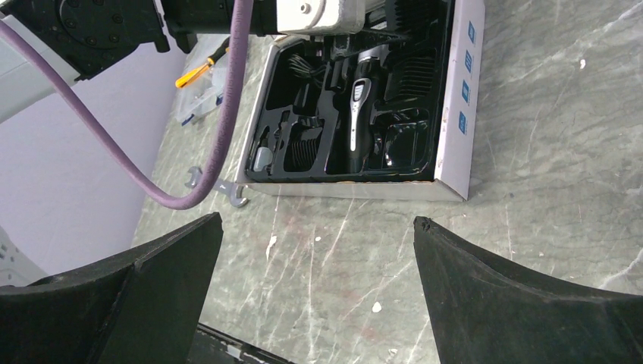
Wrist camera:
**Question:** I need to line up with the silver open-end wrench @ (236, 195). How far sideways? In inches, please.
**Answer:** Left 5.4 in

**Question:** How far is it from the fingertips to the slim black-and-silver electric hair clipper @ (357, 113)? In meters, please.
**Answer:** Around 0.199 m

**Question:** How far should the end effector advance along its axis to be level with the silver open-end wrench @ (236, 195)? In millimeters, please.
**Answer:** Around 231 mm

